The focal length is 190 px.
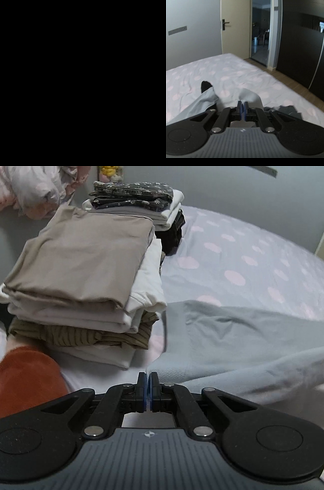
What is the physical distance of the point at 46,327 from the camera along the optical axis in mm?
263

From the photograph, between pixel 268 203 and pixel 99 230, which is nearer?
pixel 99 230

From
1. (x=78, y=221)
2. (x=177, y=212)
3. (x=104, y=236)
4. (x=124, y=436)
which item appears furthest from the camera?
(x=177, y=212)

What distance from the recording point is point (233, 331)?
0.38 m

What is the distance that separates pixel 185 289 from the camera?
450mm

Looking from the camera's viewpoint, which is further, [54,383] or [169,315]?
[169,315]

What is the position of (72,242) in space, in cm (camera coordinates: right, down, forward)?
(-13.4, -13.3, 23.9)

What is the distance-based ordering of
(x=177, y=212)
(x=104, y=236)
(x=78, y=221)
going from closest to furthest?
(x=104, y=236) → (x=78, y=221) → (x=177, y=212)

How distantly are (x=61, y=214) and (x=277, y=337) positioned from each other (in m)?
0.55

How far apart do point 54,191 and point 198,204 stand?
146.3cm

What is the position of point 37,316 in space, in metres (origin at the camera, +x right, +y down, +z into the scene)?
(-0.186, -0.019, 0.231)

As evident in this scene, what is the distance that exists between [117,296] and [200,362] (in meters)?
0.20

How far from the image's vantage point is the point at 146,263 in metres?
0.29

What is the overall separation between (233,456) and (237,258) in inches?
26.73

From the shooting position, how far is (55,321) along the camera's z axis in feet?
0.78

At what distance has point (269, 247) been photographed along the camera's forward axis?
77.3cm

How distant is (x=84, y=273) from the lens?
0.21 metres

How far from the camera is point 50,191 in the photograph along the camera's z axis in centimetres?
64.1

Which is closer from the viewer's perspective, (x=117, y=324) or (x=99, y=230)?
(x=117, y=324)

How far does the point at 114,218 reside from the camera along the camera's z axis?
32.3 cm

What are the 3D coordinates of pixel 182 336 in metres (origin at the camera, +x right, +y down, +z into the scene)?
(0.040, 0.017, 0.356)

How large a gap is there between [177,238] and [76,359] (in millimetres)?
456

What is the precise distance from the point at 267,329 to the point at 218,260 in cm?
29.3
